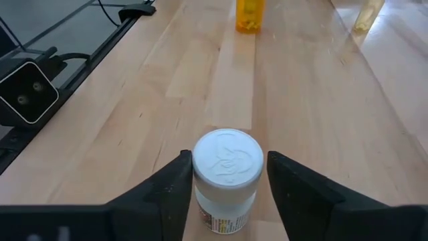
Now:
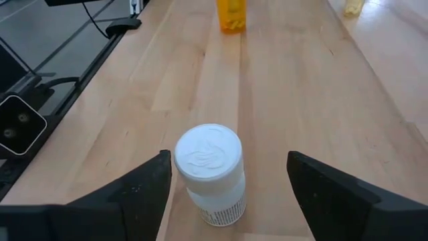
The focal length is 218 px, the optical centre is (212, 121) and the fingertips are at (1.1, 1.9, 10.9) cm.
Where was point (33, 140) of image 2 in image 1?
[44, 111]
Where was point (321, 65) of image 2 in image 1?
[331, 73]
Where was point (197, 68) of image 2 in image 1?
[212, 62]
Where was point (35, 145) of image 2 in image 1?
[46, 116]
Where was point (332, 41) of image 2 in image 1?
[342, 53]
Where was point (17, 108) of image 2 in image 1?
[33, 75]
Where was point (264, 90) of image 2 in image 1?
[277, 91]
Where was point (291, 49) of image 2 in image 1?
[303, 56]
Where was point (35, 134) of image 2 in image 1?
[46, 105]
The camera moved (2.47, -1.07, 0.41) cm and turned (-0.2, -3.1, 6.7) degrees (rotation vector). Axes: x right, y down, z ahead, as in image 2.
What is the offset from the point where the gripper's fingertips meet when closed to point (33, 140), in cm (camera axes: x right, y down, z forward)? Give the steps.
Match in image 1: (44, 111)
Lens distortion: small
Without the rotation = (44, 111) rotated by (0.2, 3.1, -6.7) degrees = (62, 129)
Shift in x = 62 - 33 = 29 px
Pixels from centre = 62 - 212 = -150 px
Depth = (focal length · move right - pixels from centre · move ahead) / shift = (218 · 2.47 - (-150) · 0.41) / 29 = (538.46 - (-61.5)) / 29 = 599.96 / 29 = 20.7 cm
Right of the camera ≈ -17.2 cm
Down from the camera ≈ 1.9 cm
Offset = (right, down, depth) - fingertips = (-17.2, 1.9, 20.7) - (1.1, 1.9, 10.9) = (-18.3, 0.0, 9.8) cm
Would the fingertips close on that exact spot? no
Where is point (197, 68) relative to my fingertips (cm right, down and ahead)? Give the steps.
Match in image 1: (212, 62)
Lens distortion: small
Without the rotation = (212, 62) rotated by (0.2, 3.1, -6.7) degrees = (217, 61)
Shift in x = 217 - 197 = 20 px
Pixels from centre = 217 - 212 = 5 px
Depth = (focal length · move right - pixels from centre · move ahead) / shift = (218 · 2.47 - 5 · 0.41) / 20 = (538.46 - 2.05) / 20 = 536.41 / 20 = 26.8 cm
Right of the camera = (x - centre x) · depth / focal length = (197 - 212) · 26.8 / 218 = -1.8 cm
Down from the camera = (y - centre y) · depth / focal length = (68 - 121) · 26.8 / 218 = -6.5 cm
Offset = (right, down, depth) - fingertips = (-1.8, -6.5, 26.8) - (1.1, 1.9, 10.9) = (-2.9, -8.4, 15.9) cm
Would the fingertips close on that exact spot? no
